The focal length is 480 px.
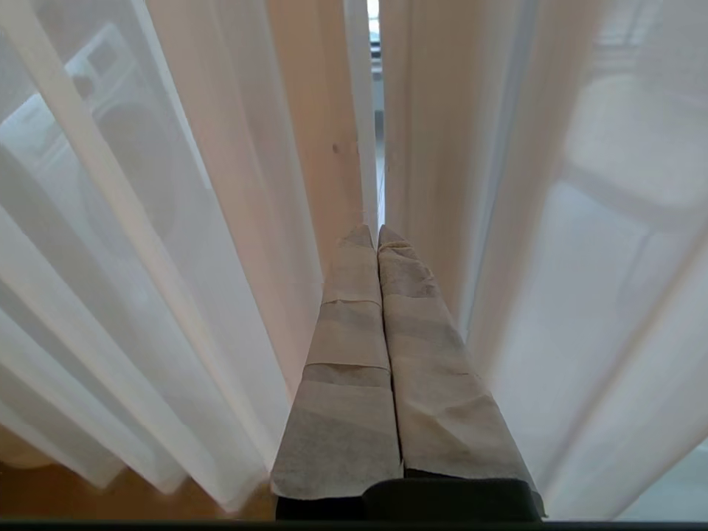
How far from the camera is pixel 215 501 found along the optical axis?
1.195 meters

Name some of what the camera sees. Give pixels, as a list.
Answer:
- narrow slit (378,110)

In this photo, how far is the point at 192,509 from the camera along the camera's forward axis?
1226mm

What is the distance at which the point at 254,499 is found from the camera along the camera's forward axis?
1197 millimetres

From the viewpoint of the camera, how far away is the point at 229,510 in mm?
1192
